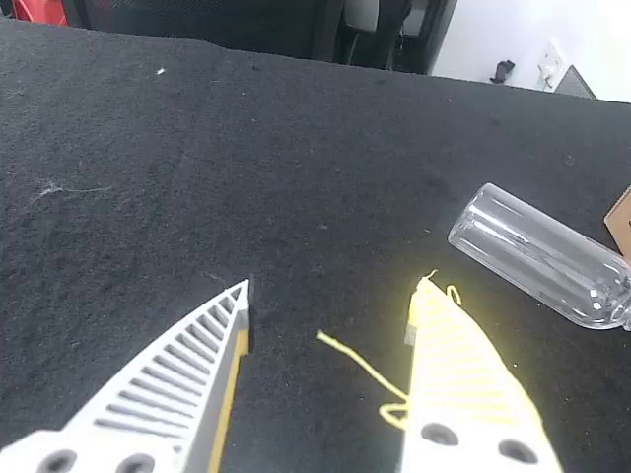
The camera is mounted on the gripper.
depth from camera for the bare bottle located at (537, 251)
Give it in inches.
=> ~9.7 in.
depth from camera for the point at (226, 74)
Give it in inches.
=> ~14.8 in.
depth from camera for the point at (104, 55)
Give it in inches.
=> ~14.6 in.
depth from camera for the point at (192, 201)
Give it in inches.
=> ~10.8 in.
